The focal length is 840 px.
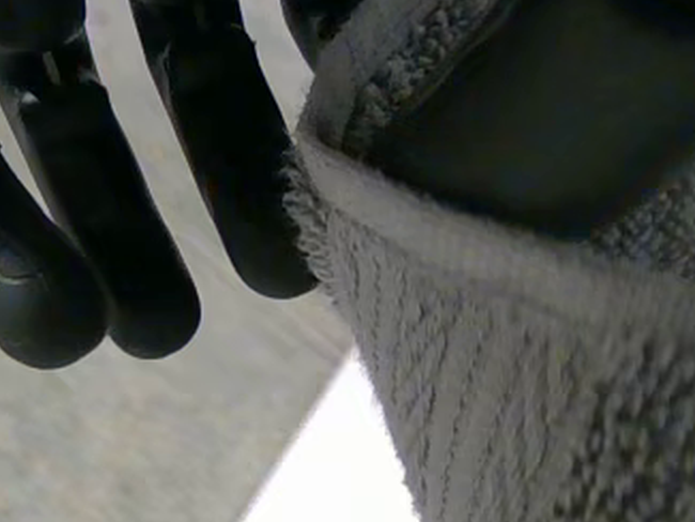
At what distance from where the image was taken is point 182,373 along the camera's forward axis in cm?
71.4

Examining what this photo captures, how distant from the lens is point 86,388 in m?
0.680

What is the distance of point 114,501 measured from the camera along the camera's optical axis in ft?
2.205

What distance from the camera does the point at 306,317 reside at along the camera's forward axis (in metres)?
0.766

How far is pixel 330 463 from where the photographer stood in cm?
62.1

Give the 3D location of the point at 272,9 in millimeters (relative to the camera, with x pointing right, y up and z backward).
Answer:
(-70, 228, -800)

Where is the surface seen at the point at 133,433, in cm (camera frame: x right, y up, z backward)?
(-18.1, -14.5, -68.8)

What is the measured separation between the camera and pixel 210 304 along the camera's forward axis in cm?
73.3

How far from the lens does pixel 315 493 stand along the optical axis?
60.5 cm

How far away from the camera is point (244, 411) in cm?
72.8

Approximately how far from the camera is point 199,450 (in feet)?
2.319
